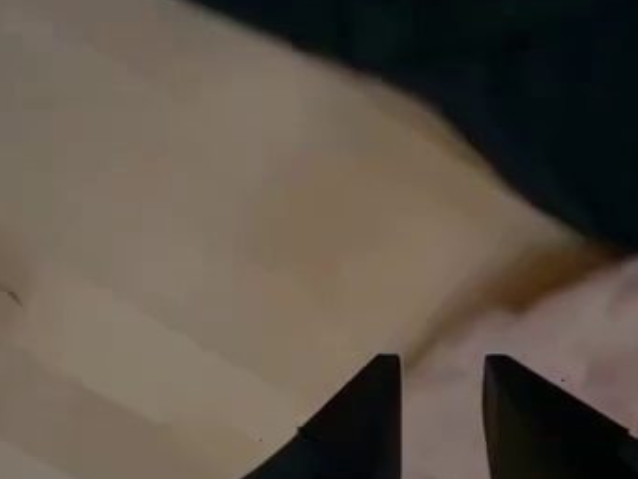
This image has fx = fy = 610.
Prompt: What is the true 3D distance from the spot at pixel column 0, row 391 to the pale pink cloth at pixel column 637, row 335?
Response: 10.8 in

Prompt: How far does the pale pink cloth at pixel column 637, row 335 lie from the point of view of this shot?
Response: 8.8 in

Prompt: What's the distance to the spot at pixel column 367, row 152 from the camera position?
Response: 10.3 in

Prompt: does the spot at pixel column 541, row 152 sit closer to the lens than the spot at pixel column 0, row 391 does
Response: yep

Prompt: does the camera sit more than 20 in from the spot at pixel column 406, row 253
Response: nope

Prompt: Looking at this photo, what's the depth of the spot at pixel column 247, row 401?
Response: 11.1 in

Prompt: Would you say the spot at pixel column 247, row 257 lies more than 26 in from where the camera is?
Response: nope

